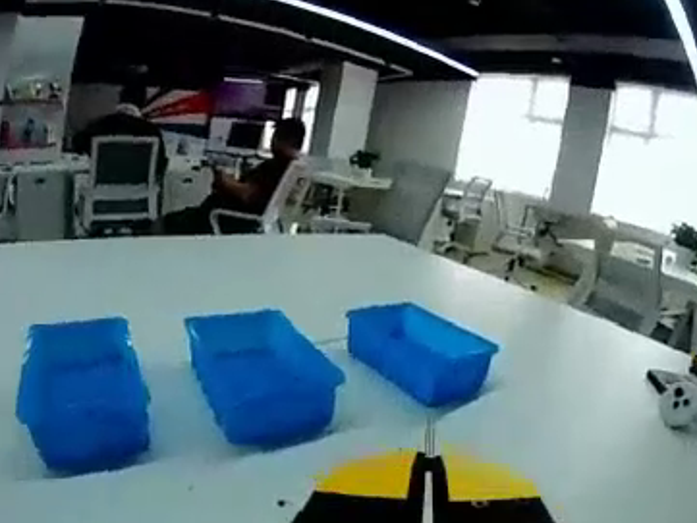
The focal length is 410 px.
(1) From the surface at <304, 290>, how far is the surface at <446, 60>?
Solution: About 4.552 m.
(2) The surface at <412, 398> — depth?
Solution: About 0.444 m.
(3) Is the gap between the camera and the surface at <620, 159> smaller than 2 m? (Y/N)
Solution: N.
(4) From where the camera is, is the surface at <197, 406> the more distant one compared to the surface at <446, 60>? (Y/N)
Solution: N.
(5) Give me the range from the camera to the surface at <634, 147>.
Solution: About 3.420 m.
